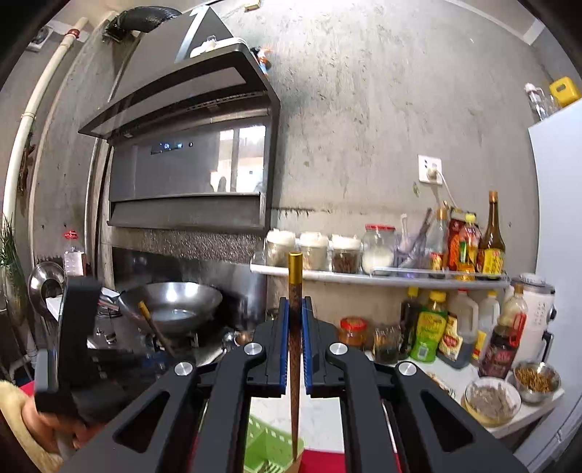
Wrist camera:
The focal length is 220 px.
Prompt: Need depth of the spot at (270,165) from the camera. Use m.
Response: 0.662

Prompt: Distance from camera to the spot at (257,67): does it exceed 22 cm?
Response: Yes.

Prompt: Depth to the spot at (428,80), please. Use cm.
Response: 54.6

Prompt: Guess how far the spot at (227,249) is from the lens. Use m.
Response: 0.774

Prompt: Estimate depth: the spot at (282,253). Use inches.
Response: 25.0

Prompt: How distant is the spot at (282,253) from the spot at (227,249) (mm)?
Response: 247

